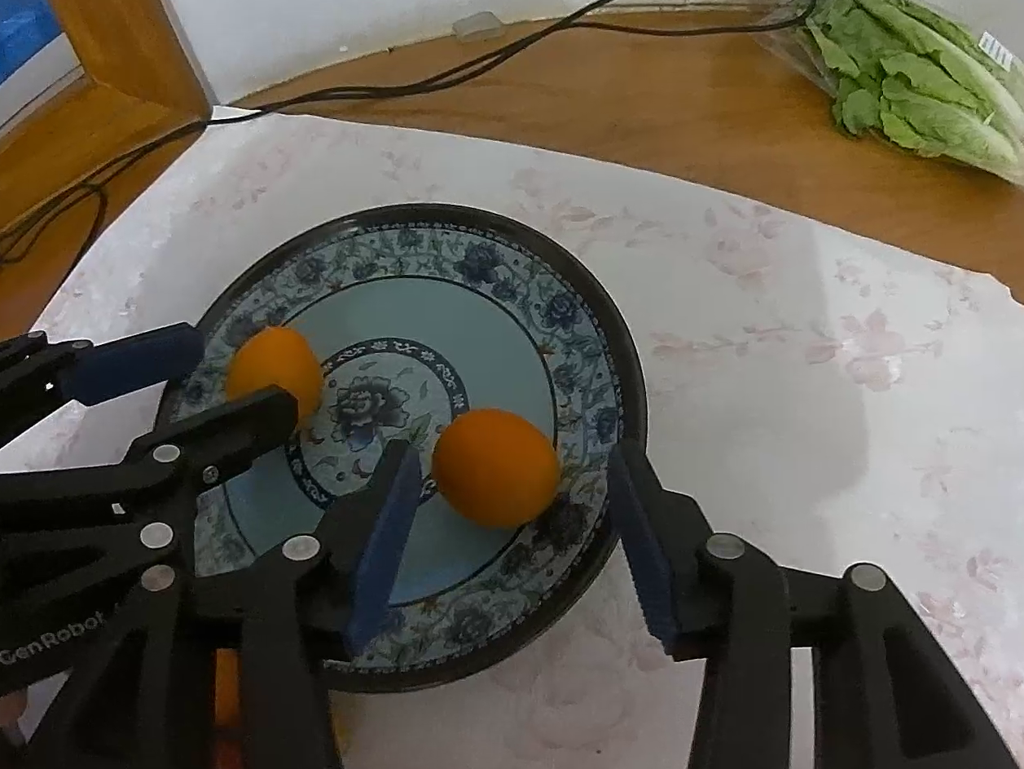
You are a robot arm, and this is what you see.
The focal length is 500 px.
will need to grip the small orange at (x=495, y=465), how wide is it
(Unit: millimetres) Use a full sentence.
The width across the small orange at (x=495, y=465) works out to 34 millimetres.

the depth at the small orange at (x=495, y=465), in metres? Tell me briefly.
The depth of the small orange at (x=495, y=465) is 0.122 metres.

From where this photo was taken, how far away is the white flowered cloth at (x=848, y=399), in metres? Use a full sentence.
The white flowered cloth at (x=848, y=399) lies at roughly 0.151 metres from the camera.

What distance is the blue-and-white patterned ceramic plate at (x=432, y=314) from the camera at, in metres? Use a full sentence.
The range from the camera to the blue-and-white patterned ceramic plate at (x=432, y=314) is 0.186 metres.

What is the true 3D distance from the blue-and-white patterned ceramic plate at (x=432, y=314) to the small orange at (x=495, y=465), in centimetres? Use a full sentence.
Going straight from the blue-and-white patterned ceramic plate at (x=432, y=314) to the small orange at (x=495, y=465) covers 7.9 centimetres.

